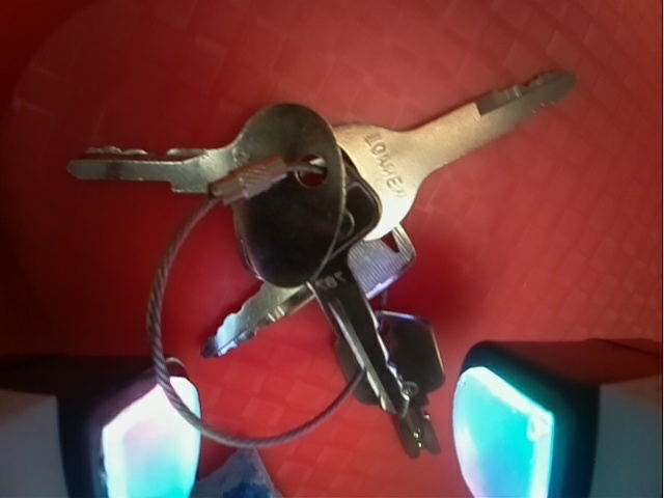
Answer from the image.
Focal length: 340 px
**Question:** camera to the spot at pixel x=240, y=378 distance pls
(Unit: centimetres)
**Answer:** 9.2 cm

**Question:** Depth of the spot at pixel x=464, y=119 from the viewer in centimetres?
**Answer:** 8.3 cm

**Question:** Judge whether the spot at pixel x=48, y=245 lies more than 10 cm away from the camera. True or false?
**Answer:** False

**Question:** Estimate how far the spot at pixel x=584, y=111 lies from the spot at pixel x=641, y=330 in the physical scene. (Unit: centimetres)
**Answer:** 9.6 cm

